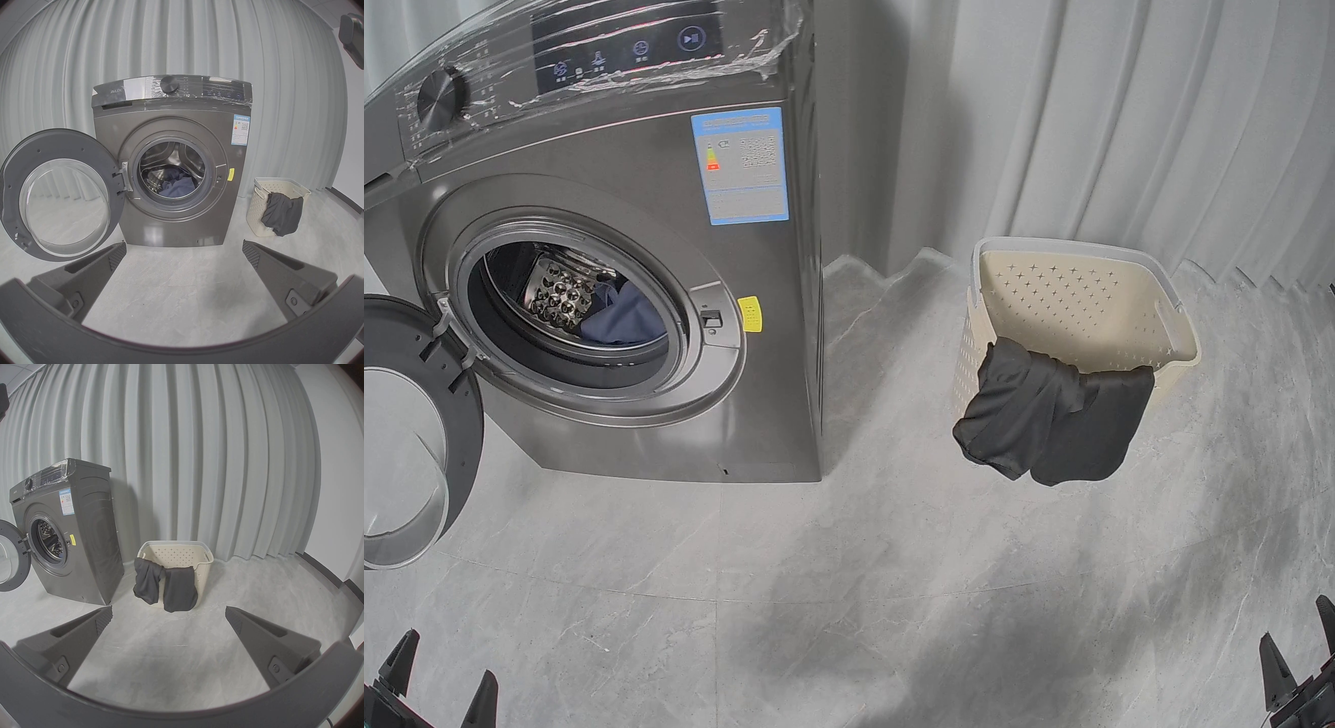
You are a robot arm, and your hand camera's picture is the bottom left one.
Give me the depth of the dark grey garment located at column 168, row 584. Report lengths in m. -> The camera is 0.556 m from the dark grey garment located at column 168, row 584.
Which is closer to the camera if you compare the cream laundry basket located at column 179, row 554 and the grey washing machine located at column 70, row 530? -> The grey washing machine sits closer.
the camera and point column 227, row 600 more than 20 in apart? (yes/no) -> yes
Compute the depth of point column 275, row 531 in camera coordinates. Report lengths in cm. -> The depth is 119.7 cm.
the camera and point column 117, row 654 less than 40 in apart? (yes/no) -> yes
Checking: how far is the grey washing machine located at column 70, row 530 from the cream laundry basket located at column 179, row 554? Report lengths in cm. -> 63.8 cm
